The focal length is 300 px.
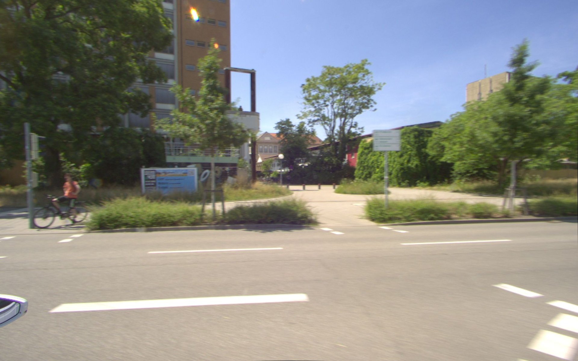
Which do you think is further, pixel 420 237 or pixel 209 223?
pixel 209 223

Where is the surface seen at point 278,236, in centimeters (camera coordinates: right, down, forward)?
(-31, 140, 861)

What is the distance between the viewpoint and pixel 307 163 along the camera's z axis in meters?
44.4

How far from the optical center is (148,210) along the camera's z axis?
33.9 ft

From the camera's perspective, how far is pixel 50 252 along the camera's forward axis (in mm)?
6699

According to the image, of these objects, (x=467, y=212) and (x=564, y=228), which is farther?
(x=467, y=212)

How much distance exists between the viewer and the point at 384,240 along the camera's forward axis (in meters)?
7.91

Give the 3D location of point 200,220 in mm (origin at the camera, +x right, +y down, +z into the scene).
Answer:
(-3128, 1182, 10348)

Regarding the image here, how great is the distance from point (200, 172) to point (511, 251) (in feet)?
58.6

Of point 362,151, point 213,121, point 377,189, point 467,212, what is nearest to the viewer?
point 213,121

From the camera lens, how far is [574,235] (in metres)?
8.43

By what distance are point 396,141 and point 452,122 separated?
13415 mm

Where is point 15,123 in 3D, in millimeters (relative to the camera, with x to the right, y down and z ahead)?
(-14884, -3257, 16042)

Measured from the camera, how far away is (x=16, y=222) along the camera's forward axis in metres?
11.2

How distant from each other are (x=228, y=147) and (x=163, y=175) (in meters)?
10.0

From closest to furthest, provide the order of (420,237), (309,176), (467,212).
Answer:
1. (420,237)
2. (467,212)
3. (309,176)

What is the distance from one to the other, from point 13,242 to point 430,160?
30.6 m

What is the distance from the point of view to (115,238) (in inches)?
332

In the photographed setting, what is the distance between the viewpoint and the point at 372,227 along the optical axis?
10270 millimetres

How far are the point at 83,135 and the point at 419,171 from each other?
91.9ft

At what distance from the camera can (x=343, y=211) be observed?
13.7 meters

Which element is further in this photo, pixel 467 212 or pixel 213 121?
pixel 467 212

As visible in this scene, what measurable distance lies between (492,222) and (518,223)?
3.08 ft
